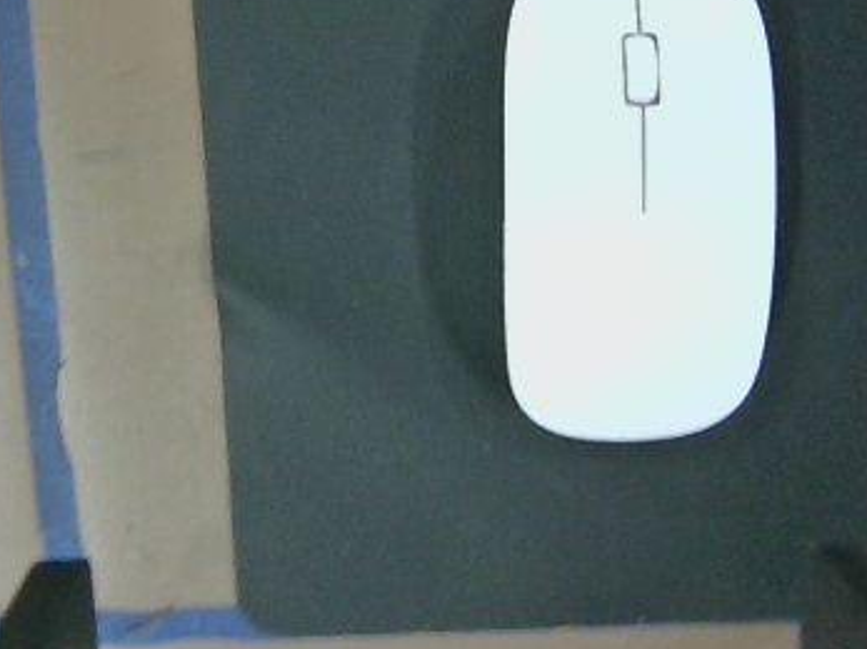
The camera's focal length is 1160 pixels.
The distance from the fingertips to the mouse at [640, 108] is 4.7 inches.
